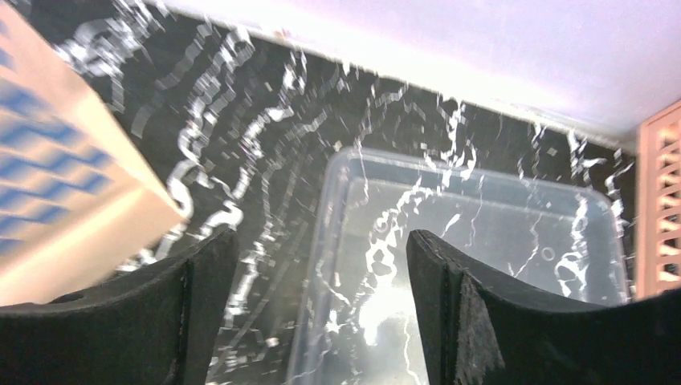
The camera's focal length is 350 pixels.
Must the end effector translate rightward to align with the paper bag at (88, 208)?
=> No
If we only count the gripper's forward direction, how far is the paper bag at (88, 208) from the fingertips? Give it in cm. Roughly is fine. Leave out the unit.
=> 3
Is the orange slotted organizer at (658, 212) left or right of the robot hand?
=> right
